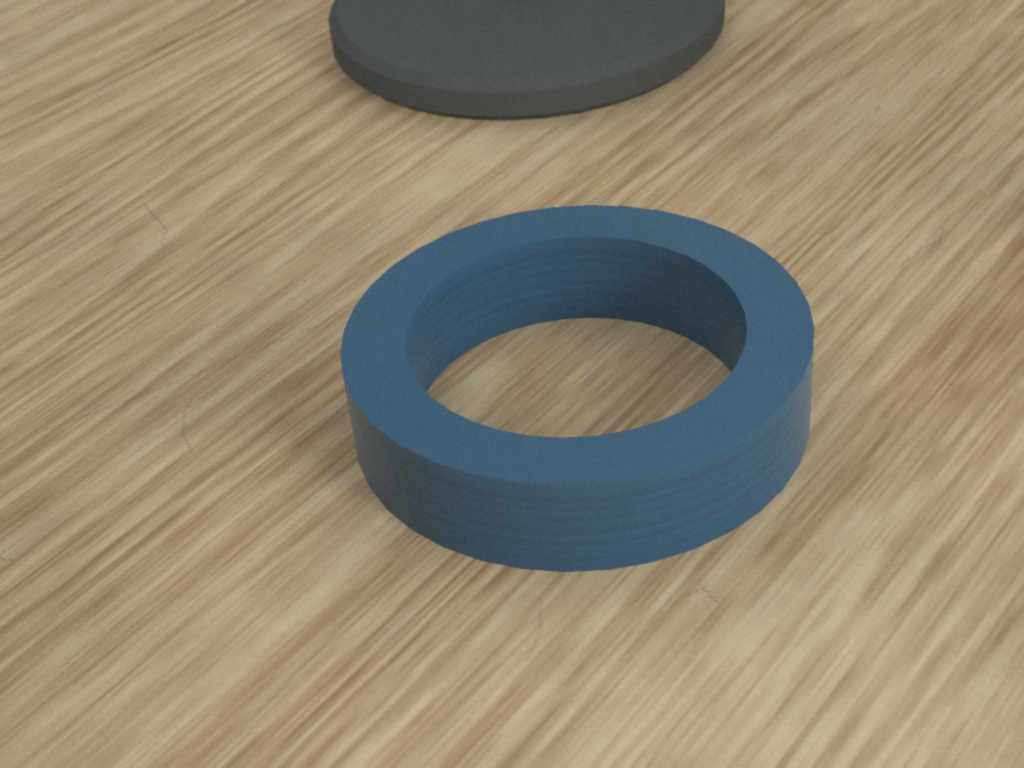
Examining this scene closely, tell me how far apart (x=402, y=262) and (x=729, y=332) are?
0.08 metres

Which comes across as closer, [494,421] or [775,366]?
[775,366]

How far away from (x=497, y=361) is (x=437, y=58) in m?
0.14

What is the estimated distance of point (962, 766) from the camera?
0.942 ft

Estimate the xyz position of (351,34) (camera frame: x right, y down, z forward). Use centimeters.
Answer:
(-5.1, -11.1, 51.4)

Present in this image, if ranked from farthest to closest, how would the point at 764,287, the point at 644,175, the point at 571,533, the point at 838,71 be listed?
1. the point at 838,71
2. the point at 644,175
3. the point at 764,287
4. the point at 571,533

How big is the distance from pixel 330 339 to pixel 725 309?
0.10 meters

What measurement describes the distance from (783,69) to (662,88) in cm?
3.9

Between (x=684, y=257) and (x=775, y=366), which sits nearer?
(x=775, y=366)

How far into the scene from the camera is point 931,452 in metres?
0.35

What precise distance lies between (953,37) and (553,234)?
19.0 cm

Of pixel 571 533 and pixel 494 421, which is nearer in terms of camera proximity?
pixel 571 533

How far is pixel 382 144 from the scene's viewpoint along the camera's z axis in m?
0.48

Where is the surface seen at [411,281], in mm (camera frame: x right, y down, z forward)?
(-24, -24, 380)

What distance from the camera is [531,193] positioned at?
45.5 centimetres

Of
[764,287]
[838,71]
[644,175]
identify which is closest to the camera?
[764,287]

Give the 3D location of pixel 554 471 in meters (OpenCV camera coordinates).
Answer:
(0.008, 0.017, 0.322)

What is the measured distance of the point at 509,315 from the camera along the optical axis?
0.40 metres

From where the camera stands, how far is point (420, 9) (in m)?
0.53

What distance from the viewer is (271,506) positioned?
0.36m

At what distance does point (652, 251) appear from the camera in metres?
0.39

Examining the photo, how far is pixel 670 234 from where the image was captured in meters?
0.39

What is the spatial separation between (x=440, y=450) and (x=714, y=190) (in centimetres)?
15.3
